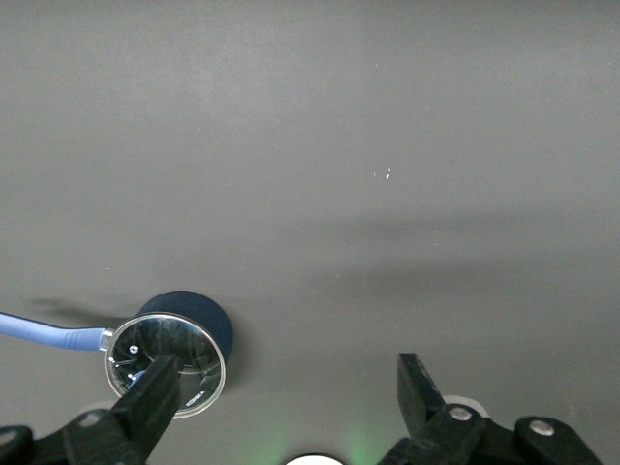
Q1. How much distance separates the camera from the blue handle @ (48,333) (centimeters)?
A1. Around 50.9 cm.

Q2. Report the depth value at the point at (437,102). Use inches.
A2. 19.9 in from the camera.

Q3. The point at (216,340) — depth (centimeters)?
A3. It's roughly 53.5 cm from the lens.

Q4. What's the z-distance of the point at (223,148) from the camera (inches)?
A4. That's 20.6 in.

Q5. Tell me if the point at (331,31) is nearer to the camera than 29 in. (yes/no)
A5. Yes

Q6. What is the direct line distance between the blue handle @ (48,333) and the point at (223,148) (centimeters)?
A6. My estimate is 34.8 cm.

